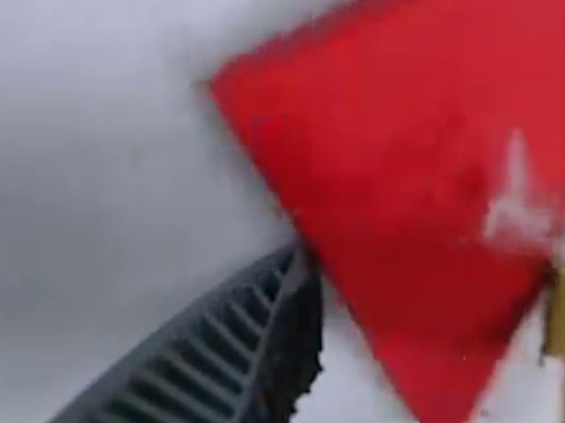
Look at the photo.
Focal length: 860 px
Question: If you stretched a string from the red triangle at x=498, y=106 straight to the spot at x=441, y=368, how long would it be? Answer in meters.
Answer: Approx. 0.041 m.

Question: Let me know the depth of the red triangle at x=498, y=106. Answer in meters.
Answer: Approx. 0.103 m.

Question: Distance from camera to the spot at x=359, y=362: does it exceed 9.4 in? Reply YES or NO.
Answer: NO.

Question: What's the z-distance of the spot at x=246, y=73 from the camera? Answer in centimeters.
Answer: Approx. 10.5 cm.

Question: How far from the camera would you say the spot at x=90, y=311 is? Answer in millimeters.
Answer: Approx. 132 mm.

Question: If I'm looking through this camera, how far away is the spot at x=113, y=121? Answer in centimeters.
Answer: Approx. 11.6 cm.

